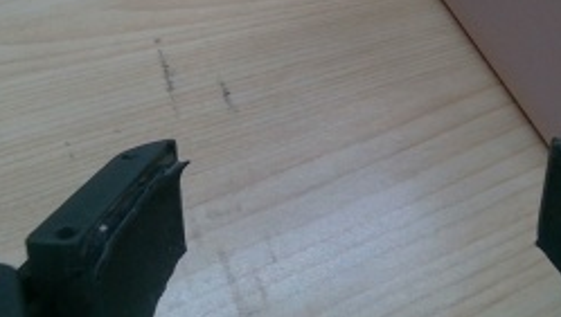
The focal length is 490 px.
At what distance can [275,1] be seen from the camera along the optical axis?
0.225 metres

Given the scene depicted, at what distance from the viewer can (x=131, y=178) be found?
0.083 m

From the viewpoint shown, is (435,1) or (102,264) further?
(435,1)

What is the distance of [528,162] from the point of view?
188 mm

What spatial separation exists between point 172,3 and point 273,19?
0.047 meters

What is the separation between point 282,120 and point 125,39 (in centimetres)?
8.0

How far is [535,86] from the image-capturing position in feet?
0.610

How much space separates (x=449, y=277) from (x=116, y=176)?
0.128m

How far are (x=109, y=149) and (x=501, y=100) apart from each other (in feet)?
0.530

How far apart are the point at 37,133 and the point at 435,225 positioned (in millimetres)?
157

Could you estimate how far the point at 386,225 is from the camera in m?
0.178

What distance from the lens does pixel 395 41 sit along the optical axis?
0.705 feet

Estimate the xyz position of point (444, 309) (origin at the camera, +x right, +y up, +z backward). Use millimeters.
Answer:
(56, -51, -165)

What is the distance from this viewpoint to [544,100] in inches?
7.24

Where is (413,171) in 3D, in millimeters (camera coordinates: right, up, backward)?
(52, -5, -188)

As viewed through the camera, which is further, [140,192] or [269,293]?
[269,293]

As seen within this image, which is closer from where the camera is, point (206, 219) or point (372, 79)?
point (206, 219)

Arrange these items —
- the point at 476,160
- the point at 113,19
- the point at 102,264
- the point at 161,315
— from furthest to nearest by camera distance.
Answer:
the point at 113,19 > the point at 476,160 > the point at 161,315 > the point at 102,264

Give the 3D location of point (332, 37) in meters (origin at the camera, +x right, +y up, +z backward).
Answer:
(0.023, 0.054, -0.216)

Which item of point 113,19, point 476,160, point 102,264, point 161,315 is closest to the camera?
point 102,264

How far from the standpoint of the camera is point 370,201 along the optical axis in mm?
183

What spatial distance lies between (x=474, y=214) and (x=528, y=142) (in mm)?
41

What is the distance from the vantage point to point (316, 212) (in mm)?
181
